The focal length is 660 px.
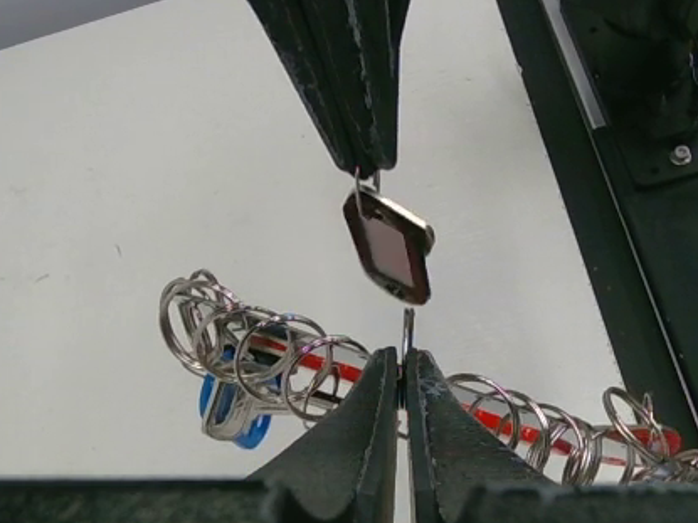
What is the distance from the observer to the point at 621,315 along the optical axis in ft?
1.337

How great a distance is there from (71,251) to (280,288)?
194 mm

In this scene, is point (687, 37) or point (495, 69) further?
point (495, 69)

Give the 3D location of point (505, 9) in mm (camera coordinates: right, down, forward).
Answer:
(133, -215, 559)

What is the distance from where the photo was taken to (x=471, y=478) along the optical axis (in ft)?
0.252

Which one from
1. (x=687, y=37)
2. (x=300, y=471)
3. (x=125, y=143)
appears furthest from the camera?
(x=125, y=143)

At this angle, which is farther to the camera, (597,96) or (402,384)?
(597,96)

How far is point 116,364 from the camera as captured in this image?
1.631 feet

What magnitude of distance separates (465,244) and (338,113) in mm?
329

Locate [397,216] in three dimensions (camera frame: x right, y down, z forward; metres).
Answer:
(0.012, -0.011, 0.157)

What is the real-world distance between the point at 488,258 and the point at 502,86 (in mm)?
154

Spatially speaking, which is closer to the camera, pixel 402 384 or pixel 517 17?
pixel 402 384

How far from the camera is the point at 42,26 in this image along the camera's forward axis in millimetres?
764

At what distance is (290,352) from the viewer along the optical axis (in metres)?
0.170

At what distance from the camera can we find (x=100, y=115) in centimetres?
63.4

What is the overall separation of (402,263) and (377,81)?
0.046 metres

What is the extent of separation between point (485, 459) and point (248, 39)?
0.600 m

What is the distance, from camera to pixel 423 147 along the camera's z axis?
51.3 cm

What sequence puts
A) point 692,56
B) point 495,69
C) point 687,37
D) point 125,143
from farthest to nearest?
point 125,143 > point 495,69 > point 692,56 > point 687,37

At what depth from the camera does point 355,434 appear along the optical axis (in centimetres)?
9.5

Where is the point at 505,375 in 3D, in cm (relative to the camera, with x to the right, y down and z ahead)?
(9.9, 7.2, 40.9)

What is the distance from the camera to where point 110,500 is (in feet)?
0.112

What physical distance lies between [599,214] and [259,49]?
34.4 cm
